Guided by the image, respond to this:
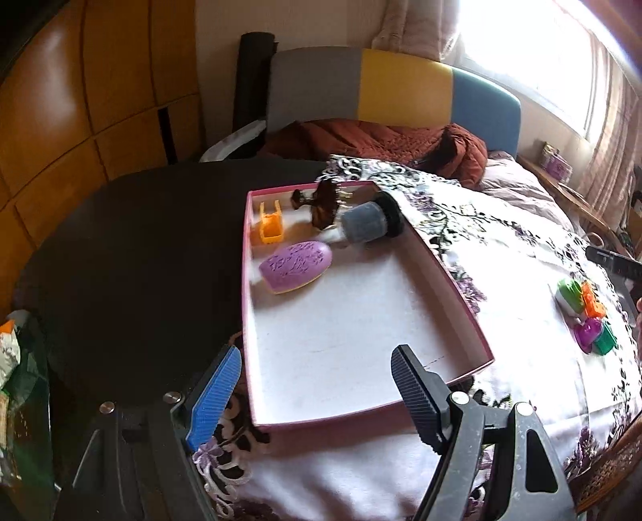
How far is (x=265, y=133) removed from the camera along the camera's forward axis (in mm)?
872

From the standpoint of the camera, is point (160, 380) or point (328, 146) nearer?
point (160, 380)

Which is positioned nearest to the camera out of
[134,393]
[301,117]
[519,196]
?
[134,393]

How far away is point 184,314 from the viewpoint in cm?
21.3

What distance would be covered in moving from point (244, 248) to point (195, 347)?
10.4 centimetres

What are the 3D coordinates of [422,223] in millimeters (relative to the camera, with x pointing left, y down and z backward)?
(-154, -82, -328)

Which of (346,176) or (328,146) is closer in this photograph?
(346,176)

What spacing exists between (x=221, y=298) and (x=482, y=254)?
326 mm

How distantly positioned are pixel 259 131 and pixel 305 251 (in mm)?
825

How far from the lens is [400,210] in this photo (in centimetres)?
25.0

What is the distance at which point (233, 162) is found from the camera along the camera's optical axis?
0.474m

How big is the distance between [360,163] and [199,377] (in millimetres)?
431

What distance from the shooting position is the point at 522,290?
0.242 meters

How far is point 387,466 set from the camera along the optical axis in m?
0.126

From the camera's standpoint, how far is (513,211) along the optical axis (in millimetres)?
391

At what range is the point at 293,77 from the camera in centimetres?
72.0

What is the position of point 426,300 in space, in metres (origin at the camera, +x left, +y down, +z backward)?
(-0.108, 0.020, -0.223)

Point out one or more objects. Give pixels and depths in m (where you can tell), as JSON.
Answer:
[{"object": "dark brown hair clip", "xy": [323, 204], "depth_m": 0.269}, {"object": "purple oval brush", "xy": [297, 267], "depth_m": 0.219}, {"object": "black cap", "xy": [390, 214], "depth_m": 0.250}, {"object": "tray", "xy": [361, 417]}]
